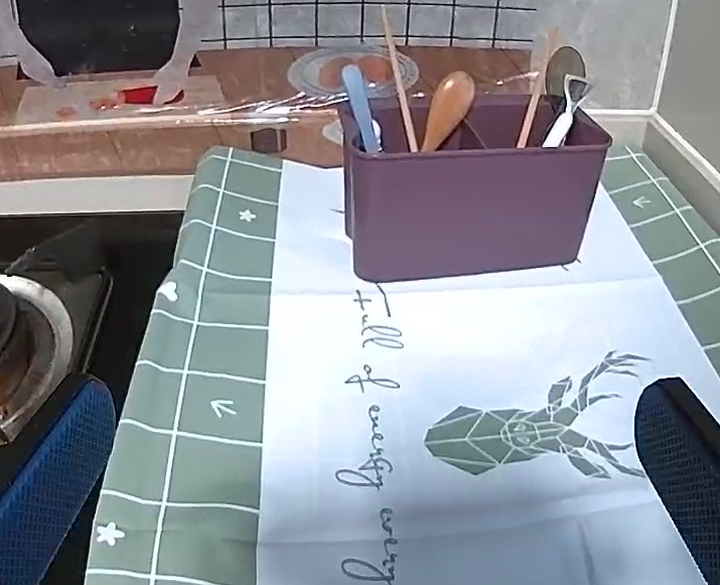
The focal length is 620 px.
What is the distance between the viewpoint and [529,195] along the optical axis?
1.372 feet

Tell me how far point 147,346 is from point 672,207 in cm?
44.0

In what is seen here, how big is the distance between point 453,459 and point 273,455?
0.099 meters

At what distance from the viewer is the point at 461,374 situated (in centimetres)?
38.5

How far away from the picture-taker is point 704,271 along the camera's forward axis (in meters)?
0.439

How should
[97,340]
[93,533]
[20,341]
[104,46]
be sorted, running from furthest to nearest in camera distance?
[104,46] > [97,340] > [20,341] > [93,533]

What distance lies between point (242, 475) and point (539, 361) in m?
0.199

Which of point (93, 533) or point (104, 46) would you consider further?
point (104, 46)

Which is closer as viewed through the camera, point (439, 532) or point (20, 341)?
point (439, 532)

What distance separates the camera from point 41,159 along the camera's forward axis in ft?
1.780

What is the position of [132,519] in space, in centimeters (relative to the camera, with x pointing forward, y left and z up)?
(28.1, 11.2, -11.6)

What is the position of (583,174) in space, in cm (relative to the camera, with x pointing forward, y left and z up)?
(41.5, -15.9, 8.1)

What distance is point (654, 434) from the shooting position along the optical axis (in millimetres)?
102

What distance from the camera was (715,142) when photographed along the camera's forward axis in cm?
47.7

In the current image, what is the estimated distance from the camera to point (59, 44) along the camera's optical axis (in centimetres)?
48.4

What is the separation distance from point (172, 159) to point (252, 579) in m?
0.405

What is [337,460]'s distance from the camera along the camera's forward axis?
0.333 metres

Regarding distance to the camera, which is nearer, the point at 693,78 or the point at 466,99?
the point at 466,99

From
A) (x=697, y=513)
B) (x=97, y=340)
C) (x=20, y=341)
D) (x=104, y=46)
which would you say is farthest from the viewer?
(x=104, y=46)

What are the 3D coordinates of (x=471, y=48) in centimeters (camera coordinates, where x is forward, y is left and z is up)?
(52.3, -10.2, 21.9)

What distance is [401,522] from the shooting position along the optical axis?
0.302m

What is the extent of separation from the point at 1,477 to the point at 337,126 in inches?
19.86

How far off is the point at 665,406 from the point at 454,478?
241 mm
